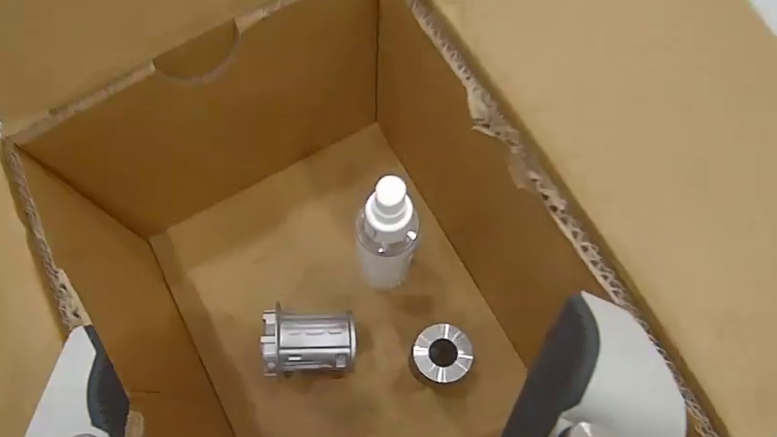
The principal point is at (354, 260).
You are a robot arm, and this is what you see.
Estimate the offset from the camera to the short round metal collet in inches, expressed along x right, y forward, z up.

[2.6, 12.3, -2.1]

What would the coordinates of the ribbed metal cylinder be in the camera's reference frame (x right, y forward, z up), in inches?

[-0.9, 12.2, -1.8]

